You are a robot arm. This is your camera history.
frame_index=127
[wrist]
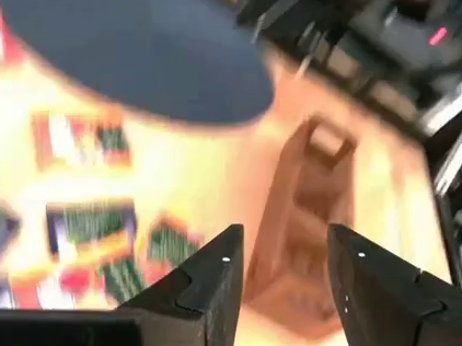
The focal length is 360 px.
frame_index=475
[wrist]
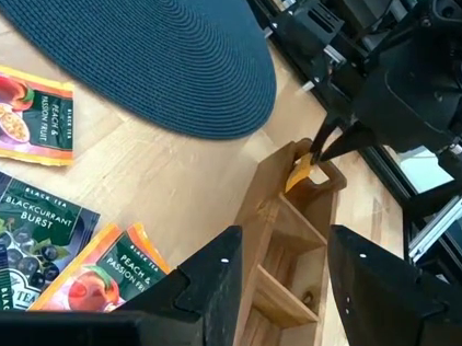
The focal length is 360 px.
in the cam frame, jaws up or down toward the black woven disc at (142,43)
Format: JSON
{"estimate": "up"}
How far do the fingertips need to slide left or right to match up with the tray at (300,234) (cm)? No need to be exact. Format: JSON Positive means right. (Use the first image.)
{"right_cm": 4}
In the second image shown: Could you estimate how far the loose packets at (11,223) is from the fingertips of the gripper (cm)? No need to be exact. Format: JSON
{"estimate_cm": 16}
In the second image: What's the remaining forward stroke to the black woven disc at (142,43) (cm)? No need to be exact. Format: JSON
{"estimate_cm": 26}
